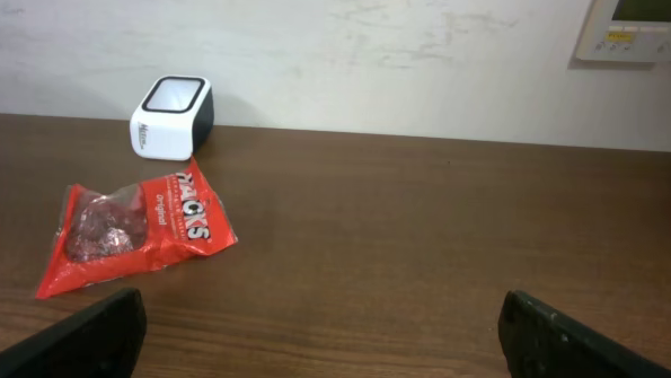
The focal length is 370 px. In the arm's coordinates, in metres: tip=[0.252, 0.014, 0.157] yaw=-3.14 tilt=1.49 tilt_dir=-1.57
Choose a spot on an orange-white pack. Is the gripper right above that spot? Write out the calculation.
Orange-white pack: pixel (134, 230)
Spot straight below the gripper: below the picture
Gap right in the picture ≈ -0.170 m
Gap up in the picture ≈ 0.198 m
Picture right, in the arm's axes = (cos(yaw), sin(yaw)) = (cos(-3.14), sin(-3.14)) = (-1.000, -0.002)
Picture up, in the arm's axes = (-sin(yaw), cos(yaw)) = (0.002, -1.000)
Move = gap right × picture right + gap up × picture up = -0.170 × (-1.000, -0.002) + 0.198 × (0.002, -1.000) = (0.170, -0.198) m
New position = tip + move = (0.252, 0.014) + (0.170, -0.198) = (0.422, -0.184) m
Length of the move = √(0.170² + (-0.198)²) = 0.261 m
Lined up (within 0.02 m)? 0.261 ≥ 0.02, so no
